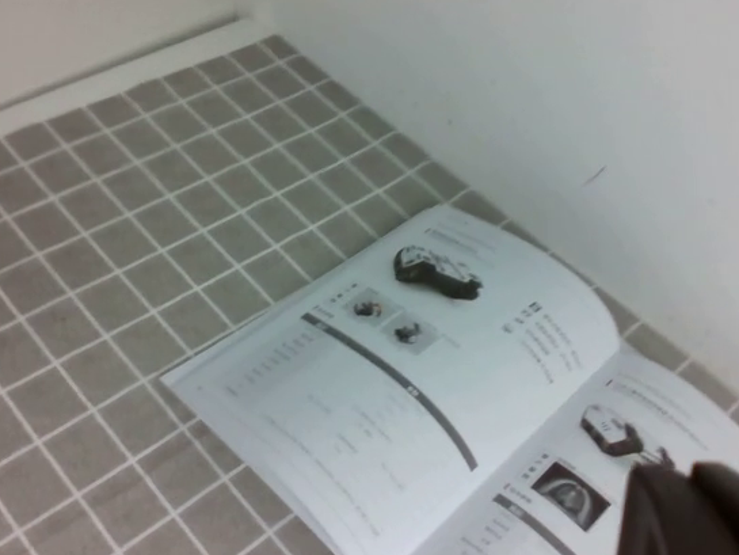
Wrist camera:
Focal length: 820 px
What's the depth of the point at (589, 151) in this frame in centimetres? Depth: 64.4 centimetres.
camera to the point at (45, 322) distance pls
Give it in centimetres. Approximately 59.2 centimetres.
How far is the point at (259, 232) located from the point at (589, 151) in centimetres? They're about 26.9 centimetres apart.
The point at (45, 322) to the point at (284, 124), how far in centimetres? 29.3 centimetres
